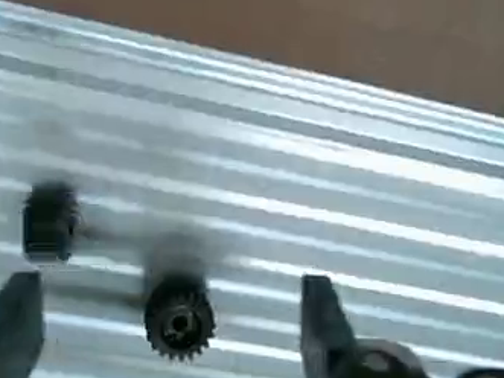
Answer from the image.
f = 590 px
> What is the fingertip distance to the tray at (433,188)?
approx 9.4 centimeters
